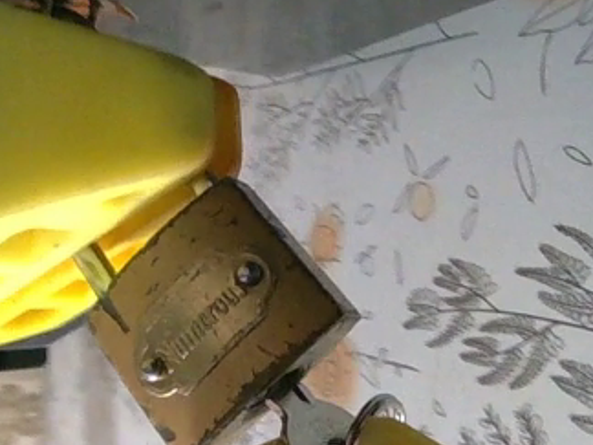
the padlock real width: 0.029 m
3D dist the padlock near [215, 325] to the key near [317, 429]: 0.018 m
